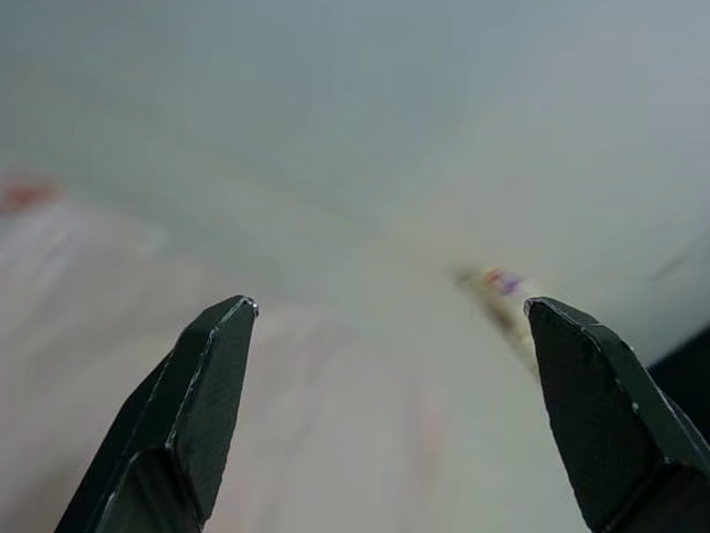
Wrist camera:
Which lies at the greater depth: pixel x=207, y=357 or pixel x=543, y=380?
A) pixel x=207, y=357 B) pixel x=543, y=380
B) pixel x=543, y=380

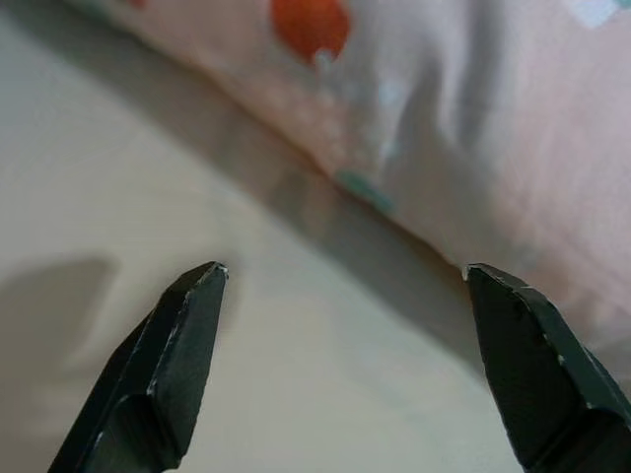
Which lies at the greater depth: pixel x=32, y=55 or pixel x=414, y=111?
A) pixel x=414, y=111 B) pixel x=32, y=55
B) pixel x=32, y=55

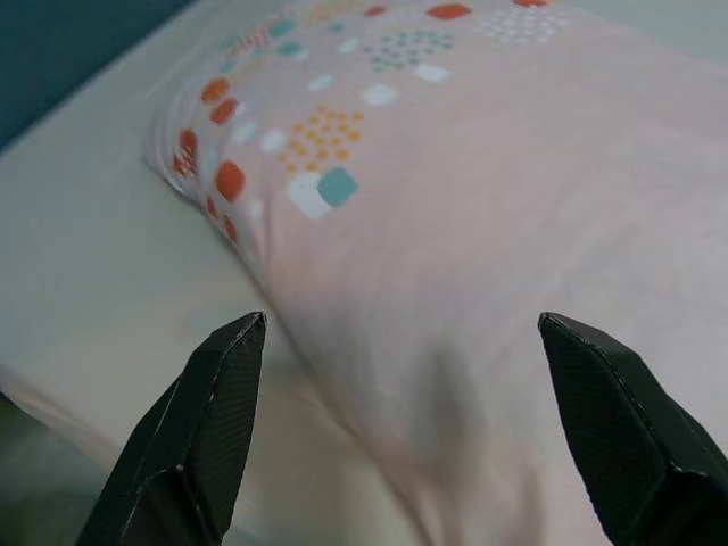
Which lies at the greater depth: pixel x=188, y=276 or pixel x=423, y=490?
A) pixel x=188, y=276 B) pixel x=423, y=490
A) pixel x=188, y=276

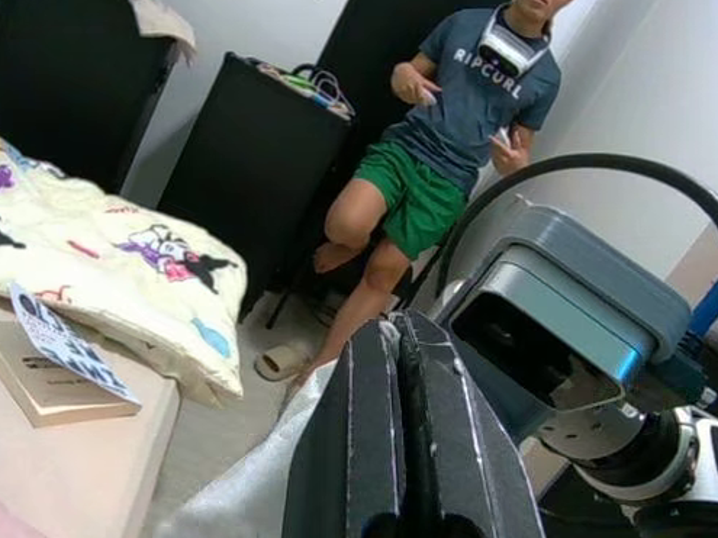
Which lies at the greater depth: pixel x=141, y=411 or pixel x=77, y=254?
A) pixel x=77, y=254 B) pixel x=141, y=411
A) pixel x=77, y=254

